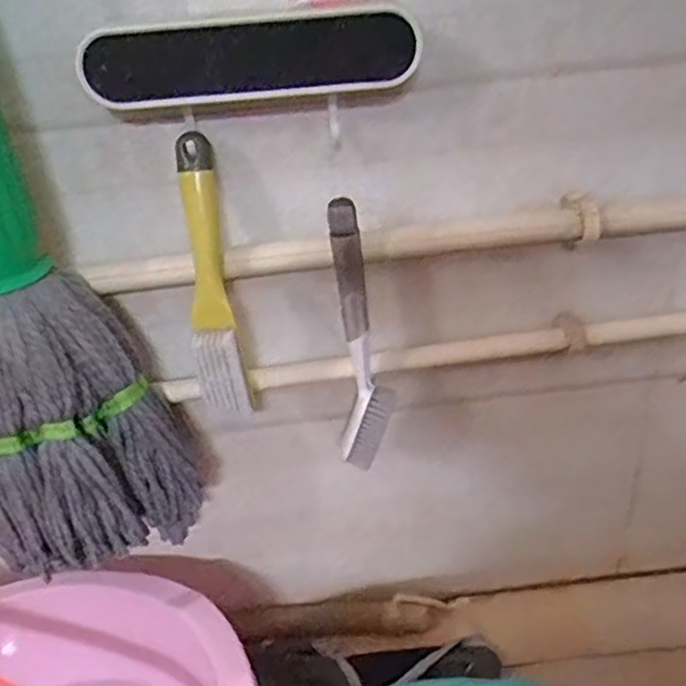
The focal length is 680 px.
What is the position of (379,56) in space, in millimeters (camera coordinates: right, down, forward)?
(25, -197, 466)

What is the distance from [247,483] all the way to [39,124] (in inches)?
15.56

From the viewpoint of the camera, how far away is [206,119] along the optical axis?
20.30 inches

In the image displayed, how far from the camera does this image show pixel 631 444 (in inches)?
29.45

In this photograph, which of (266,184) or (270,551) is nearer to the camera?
(266,184)

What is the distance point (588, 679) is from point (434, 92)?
0.613 meters

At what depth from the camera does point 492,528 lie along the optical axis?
0.794m

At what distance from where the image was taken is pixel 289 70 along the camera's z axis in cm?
48.2

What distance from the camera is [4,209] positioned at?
443 mm

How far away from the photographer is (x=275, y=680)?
75.1cm

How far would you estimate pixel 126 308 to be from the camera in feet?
1.933

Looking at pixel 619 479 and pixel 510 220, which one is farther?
pixel 619 479

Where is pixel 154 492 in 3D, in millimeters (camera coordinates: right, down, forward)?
(-159, 126, 572)

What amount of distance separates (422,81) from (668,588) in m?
0.677

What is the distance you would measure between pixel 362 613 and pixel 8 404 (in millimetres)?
487

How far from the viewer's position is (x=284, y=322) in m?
0.607

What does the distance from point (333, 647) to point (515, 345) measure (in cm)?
41.1

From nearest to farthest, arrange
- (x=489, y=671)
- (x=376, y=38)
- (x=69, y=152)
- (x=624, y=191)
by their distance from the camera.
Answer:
(x=376, y=38)
(x=69, y=152)
(x=624, y=191)
(x=489, y=671)

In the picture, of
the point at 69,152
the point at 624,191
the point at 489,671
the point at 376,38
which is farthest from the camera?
the point at 489,671

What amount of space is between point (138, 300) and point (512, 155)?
0.339m

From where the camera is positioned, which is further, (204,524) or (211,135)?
(204,524)

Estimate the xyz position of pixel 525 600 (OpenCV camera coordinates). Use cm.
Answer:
(22.0, 31.2, 81.9)

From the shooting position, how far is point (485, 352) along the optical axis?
2.047ft
